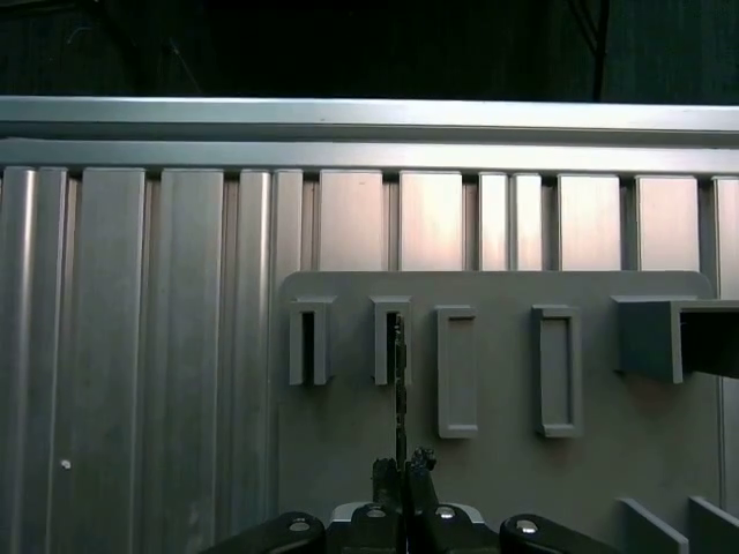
How far is point (737, 346) to point (442, 199) (centimeters)? Answer: 14.1
As seen in the photo, which lies farther from the camera: point (173, 90) or point (442, 199)? Answer: point (173, 90)
Depth order question: does point (549, 178) come after point (737, 346) going away from the camera? Return a boolean. Answer: true
Quick check: how far is point (549, 178) from point (29, 410) (centimeters)? Answer: 28.1
From the camera, how far is point (176, 499) (centimeters)? Answer: 21.9
